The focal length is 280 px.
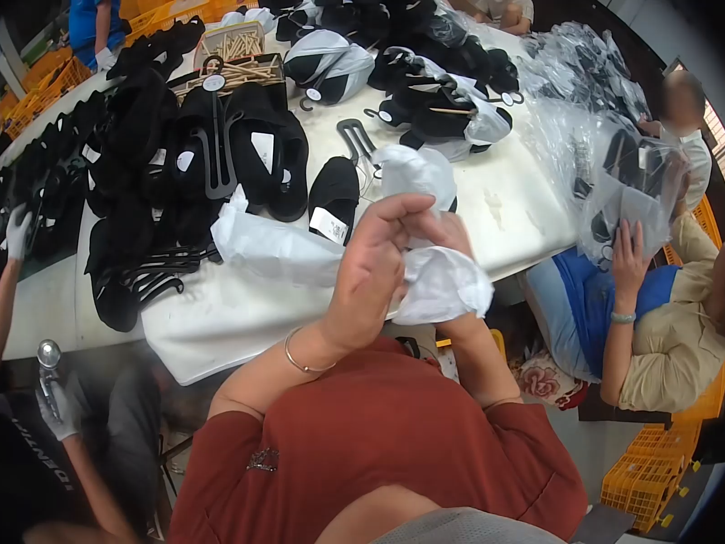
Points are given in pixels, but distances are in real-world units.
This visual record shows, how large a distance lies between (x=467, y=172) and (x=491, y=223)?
0.14 meters

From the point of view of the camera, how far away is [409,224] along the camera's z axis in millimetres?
210

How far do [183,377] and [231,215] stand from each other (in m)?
0.35

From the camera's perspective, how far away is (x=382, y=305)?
19.1 centimetres

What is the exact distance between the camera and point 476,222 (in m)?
0.59

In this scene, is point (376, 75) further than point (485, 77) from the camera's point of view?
No

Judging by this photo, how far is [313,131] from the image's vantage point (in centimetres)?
59.3

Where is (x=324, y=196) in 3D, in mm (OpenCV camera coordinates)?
(-76, -154, 550)

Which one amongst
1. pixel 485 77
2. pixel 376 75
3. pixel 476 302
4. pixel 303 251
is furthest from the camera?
pixel 485 77

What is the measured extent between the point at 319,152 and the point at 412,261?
459 millimetres

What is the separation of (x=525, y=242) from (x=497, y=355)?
424 mm

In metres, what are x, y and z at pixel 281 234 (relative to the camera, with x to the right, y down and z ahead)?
(-0.091, -0.042, 0.304)

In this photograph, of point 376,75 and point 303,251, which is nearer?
point 303,251

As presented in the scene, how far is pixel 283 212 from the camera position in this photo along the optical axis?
0.50 metres

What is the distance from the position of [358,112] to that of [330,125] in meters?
0.09

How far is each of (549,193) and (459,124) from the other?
36.6cm

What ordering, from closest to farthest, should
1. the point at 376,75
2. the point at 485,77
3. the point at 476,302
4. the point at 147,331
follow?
the point at 476,302
the point at 147,331
the point at 376,75
the point at 485,77

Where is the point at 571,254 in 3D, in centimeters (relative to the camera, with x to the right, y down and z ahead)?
(64.8, -5.2, 68.2)

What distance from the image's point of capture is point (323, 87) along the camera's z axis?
59.0 centimetres

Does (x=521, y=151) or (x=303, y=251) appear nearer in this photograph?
(x=303, y=251)

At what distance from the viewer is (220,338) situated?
0.45 m

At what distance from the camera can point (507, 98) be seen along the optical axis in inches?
21.49

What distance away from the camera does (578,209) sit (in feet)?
2.08
